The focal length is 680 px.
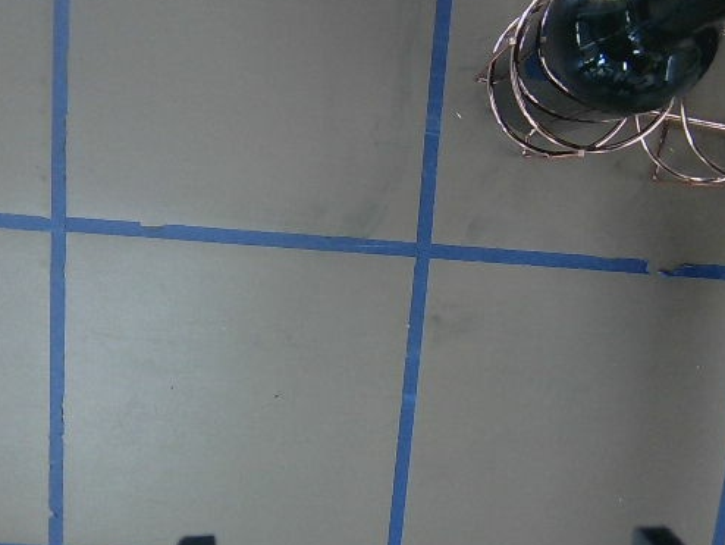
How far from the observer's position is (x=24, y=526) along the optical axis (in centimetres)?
49.0

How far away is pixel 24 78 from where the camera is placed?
446 mm

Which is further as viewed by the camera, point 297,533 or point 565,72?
point 297,533

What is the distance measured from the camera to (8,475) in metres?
0.484

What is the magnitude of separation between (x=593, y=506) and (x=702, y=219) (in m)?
0.217

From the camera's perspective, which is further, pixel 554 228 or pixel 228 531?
pixel 228 531

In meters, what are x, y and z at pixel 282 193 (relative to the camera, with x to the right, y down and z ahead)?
(-0.053, -0.053, 0.456)

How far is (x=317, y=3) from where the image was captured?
1.440 feet

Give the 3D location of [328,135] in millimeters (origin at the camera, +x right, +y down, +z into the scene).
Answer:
(-23, -90, 450)

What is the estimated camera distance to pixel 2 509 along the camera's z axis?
0.488 metres

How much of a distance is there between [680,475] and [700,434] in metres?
0.034

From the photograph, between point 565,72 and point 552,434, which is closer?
point 565,72

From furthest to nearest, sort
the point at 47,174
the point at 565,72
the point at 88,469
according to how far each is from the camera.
1. the point at 88,469
2. the point at 47,174
3. the point at 565,72

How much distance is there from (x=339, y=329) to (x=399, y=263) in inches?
2.43

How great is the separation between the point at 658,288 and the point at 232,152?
11.95 inches

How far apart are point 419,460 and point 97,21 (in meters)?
0.364

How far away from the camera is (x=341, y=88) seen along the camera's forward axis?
446 millimetres

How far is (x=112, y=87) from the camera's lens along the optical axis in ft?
1.465

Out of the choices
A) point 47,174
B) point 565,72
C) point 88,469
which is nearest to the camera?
point 565,72

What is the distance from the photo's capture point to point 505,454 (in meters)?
0.481

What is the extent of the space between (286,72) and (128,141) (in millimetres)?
114

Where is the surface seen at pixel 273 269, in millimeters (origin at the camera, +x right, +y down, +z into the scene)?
(-60, -2, 463)

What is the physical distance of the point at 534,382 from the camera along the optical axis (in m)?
0.474
